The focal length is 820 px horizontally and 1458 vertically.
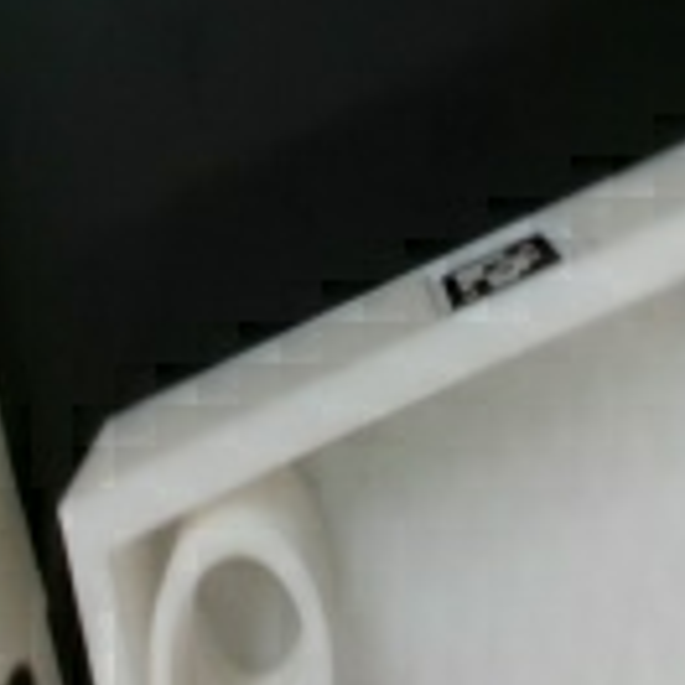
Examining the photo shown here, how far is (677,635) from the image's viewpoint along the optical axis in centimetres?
17.5

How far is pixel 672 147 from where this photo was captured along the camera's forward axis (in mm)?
164

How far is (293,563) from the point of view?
146 millimetres

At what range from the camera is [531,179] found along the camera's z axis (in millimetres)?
165

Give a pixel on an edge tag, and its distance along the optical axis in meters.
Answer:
[505, 267], 0.149 meters

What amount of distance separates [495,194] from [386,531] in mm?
45

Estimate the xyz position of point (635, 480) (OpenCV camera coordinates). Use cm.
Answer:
(6.0, 1.6, 17.1)

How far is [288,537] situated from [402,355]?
0.028 metres

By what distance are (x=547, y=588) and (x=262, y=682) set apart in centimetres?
6.1

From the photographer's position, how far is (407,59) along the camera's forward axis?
16.2 centimetres

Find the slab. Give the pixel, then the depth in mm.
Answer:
(573, 521), 172 mm

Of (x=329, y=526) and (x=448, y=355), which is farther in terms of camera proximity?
(x=329, y=526)

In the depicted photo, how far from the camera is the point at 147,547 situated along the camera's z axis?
0.490 ft

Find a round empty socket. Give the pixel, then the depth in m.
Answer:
(246, 677), 0.171 m

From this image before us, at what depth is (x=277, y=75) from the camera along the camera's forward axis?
0.532 ft

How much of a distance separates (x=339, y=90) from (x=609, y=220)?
53 millimetres

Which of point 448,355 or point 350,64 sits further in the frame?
point 350,64

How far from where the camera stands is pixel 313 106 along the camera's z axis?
0.534 ft

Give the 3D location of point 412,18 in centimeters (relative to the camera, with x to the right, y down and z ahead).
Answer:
(1.4, -3.6, 16.1)
